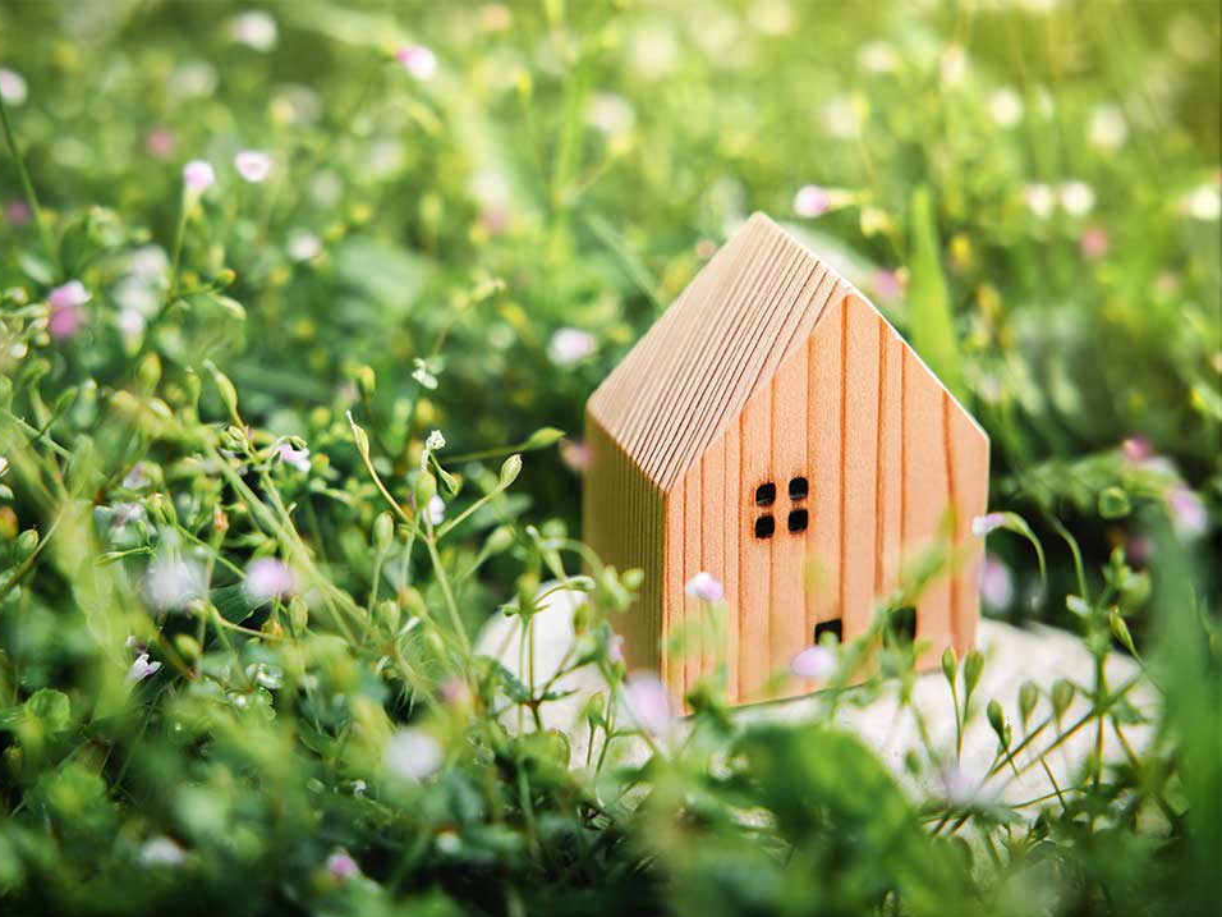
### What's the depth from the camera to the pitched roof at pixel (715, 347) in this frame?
That's 278 mm.

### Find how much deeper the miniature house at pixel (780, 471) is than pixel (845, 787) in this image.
Approximately 44 mm.

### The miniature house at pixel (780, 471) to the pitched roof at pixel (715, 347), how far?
I'd say 19 mm.

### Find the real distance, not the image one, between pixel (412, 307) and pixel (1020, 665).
approx 116 mm

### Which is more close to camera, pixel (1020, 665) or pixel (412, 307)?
Looks like pixel (1020, 665).

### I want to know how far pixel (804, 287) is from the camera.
269 mm, roughly.

